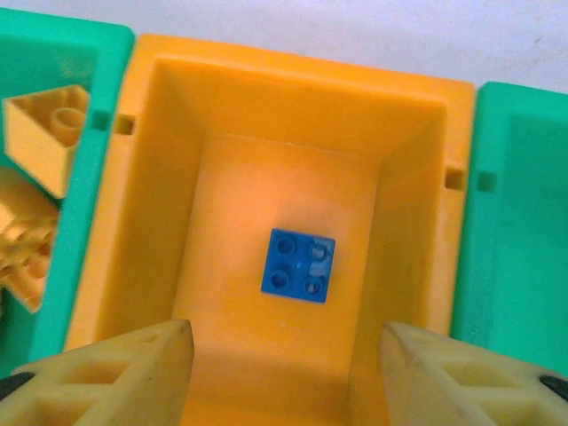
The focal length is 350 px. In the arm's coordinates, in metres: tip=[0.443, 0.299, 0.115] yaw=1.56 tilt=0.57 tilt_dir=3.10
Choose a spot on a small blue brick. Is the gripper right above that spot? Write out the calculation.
Small blue brick: pixel (299, 264)
Where the gripper would land: (283, 300)
Error right in the picture ≈ 0.008 m
Error up in the picture ≈ 0.017 m
Picture right, in the arm's axes = (cos(yaw), sin(yaw)) = (cos(1.56), sin(1.56)) = (0.011, 1.000)
Picture up, in the arm's axes = (-sin(yaw), cos(yaw)) = (-1.000, 0.011)
Move = error right × picture right + error up × picture up = 0.008 × (0.011, 1.000) + 0.017 × (-1.000, 0.011) = (-0.017, 0.008) m
Goal = tip + move = (0.443, 0.299) + (-0.017, 0.008) = (0.426, 0.307) m
Distance to move = √((-0.017)² + 0.008²) = 0.019 m
Lined up (within 0.02 m)? 0.019 < 0.02, so yes
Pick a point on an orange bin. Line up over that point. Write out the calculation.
Orange bin: pixel (161, 177)
Where the gripper would land: (283, 300)
Error right in the picture ≈ -0.050 m
Error up in the picture ≈ 0.051 m
Picture right, in the arm's axes = (cos(yaw), sin(yaw)) = (cos(1.56), sin(1.56)) = (0.011, 1.000)
Picture up, in the arm's axes = (-sin(yaw), cos(yaw)) = (-1.000, 0.011)
Move = error right × picture right + error up × picture up = -0.050 × (0.011, 1.000) + 0.051 × (-1.000, 0.011) = (-0.052, -0.049) m
Goal = tip + move = (0.443, 0.299) + (-0.052, -0.049) = (0.391, 0.250) m
Distance to move = √((-0.052)² + (-0.049)²) = 0.071 m
Lined up before the move (within 0.02 m)? 0.071 ≥ 0.02, so no
